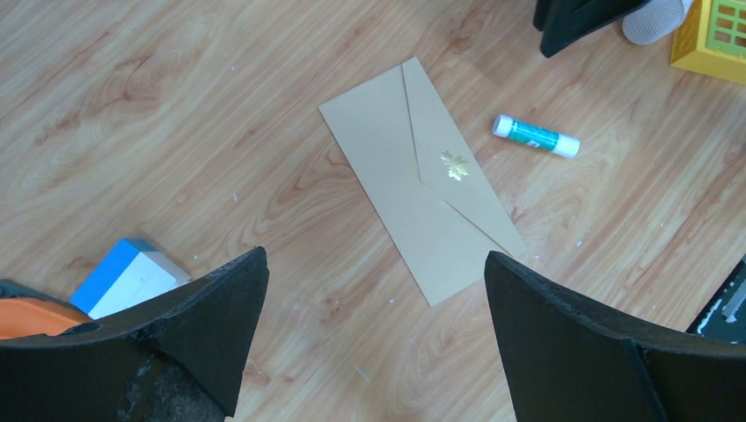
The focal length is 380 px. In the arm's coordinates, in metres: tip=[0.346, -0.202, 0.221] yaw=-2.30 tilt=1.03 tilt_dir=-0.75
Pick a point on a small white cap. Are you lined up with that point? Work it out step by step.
Small white cap: pixel (503, 122)
Spot straight below the gripper: (367, 264)
Error right in the picture ≈ 0.126 m
Error up in the picture ≈ 0.135 m
Picture right, in the arm's axes = (cos(yaw), sin(yaw)) = (cos(-2.30), sin(-2.30)) = (-0.666, -0.746)
Picture up, in the arm's axes = (-sin(yaw), cos(yaw)) = (0.746, -0.666)
Move = error right × picture right + error up × picture up = 0.126 × (-0.666, -0.746) + 0.135 × (0.746, -0.666) = (0.017, -0.184) m
Goal = tip + move = (0.346, -0.202) + (0.017, -0.184) = (0.363, -0.386) m
Length of the move = √(0.017² + (-0.184)²) = 0.185 m
Lined up (within 0.02 m)? 0.185 ≥ 0.02, so no
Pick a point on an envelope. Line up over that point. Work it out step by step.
Envelope: pixel (439, 207)
Spot straight below the gripper: (367, 264)
Error right in the picture ≈ 0.067 m
Error up in the picture ≈ 0.056 m
Picture right, in the arm's axes = (cos(yaw), sin(yaw)) = (cos(-2.30), sin(-2.30)) = (-0.666, -0.746)
Picture up, in the arm's axes = (-sin(yaw), cos(yaw)) = (0.746, -0.666)
Move = error right × picture right + error up × picture up = 0.067 × (-0.666, -0.746) + 0.056 × (0.746, -0.666) = (-0.003, -0.087) m
Goal = tip + move = (0.346, -0.202) + (-0.003, -0.087) = (0.343, -0.289) m
Length of the move = √((-0.003)² + (-0.087)²) = 0.087 m
Lined up already (within 0.02 m)? 0.087 ≥ 0.02, so no
